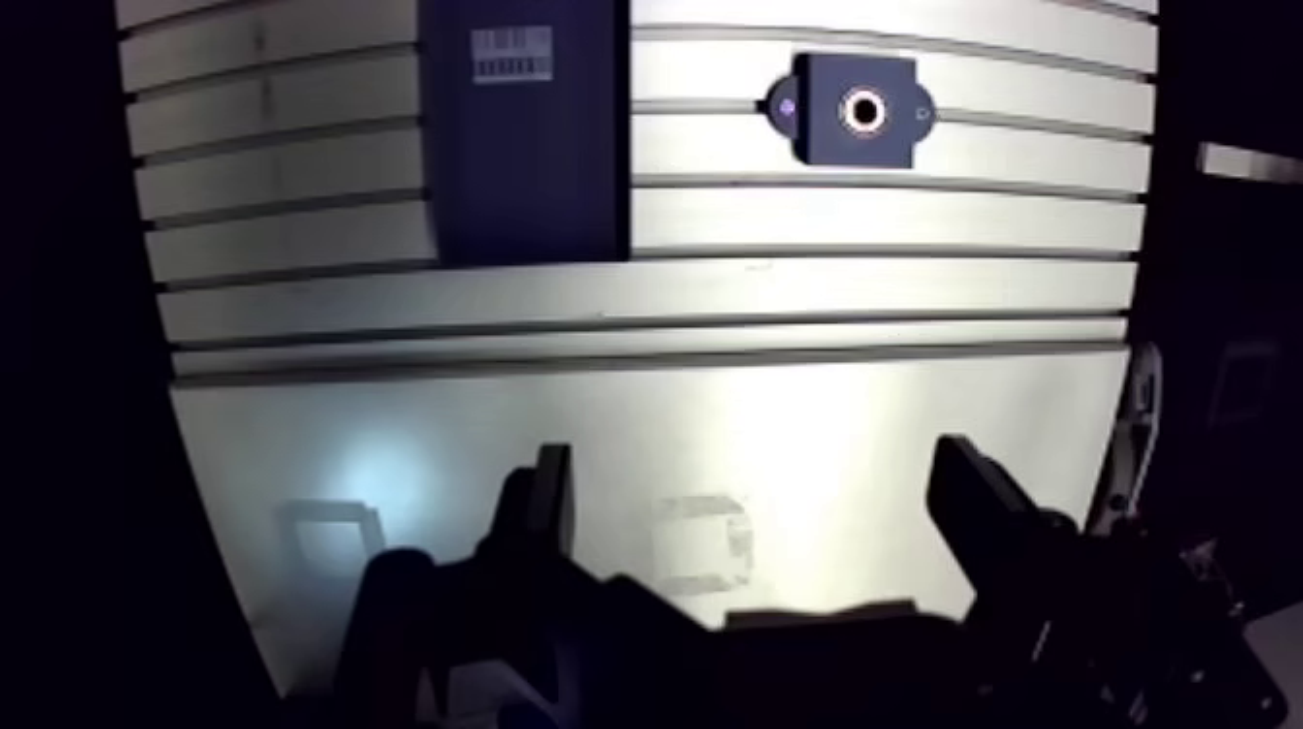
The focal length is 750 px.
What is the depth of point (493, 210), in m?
0.478
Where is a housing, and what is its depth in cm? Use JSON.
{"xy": [856, 113], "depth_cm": 44.6}
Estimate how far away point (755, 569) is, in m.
0.598
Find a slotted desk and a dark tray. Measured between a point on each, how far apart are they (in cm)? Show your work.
Slotted desk: at (776, 371), depth ≈ 52.8 cm
Dark tray: at (526, 185), depth ≈ 47.3 cm
Difference across the image ≈ 21.1 cm
Depth difference = 52.8 − 47.3 = 5.5 cm
Distance = √(difference across the image² + depth difference²) = √(21.1² + 5.5²) = 21.8 cm
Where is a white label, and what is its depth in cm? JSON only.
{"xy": [512, 51], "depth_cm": 43.8}
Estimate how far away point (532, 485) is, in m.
0.145
